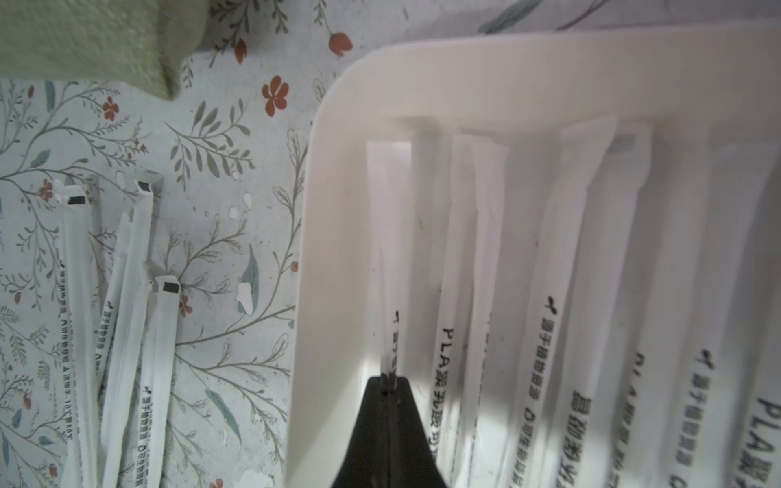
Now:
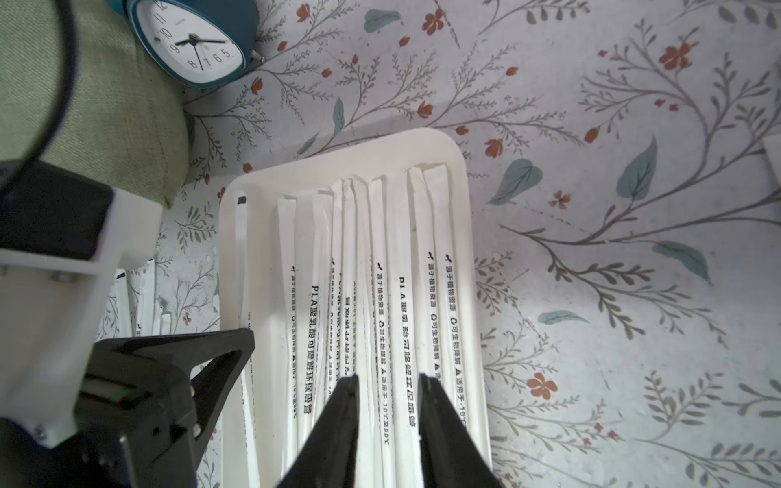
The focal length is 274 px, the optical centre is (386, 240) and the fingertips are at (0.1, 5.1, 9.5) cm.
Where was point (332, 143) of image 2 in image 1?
[600, 18]
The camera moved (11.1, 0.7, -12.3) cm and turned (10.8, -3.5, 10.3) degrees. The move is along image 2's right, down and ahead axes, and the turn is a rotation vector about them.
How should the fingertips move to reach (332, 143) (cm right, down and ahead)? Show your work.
In image 1: (600, 18)
Lens distortion: small
Corrected for the turn = (600, 18) rotated by (-10.8, 3.5, -10.3) degrees = (561, 55)
Shift in x = 561 - 332 = 229 px
Pixels from centre = 561 - 386 = 175 px
Depth = (focal length * move right - pixels from centre * move ahead) / shift = (274 * 11.1 - 175 * (-12.3)) / 229 = (3041.4 - (-2152.5)) / 229 = 5193.9 / 229 = 22.7 cm
Right of the camera: about -4.4 cm
Down from the camera: about -7.5 cm
Offset = (right, down, depth) - fingertips = (-4.4, -7.5, 22.7) - (0.1, 5.1, 9.5) = (-4.5, -12.6, 13.2) cm
Between the fingers? no
